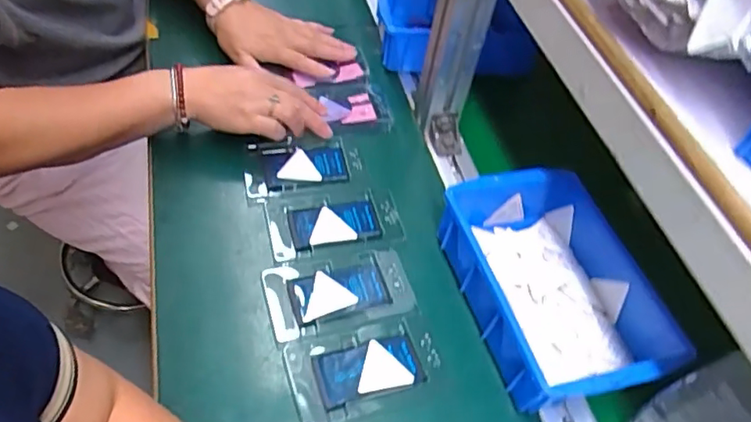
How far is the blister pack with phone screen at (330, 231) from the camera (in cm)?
55.9
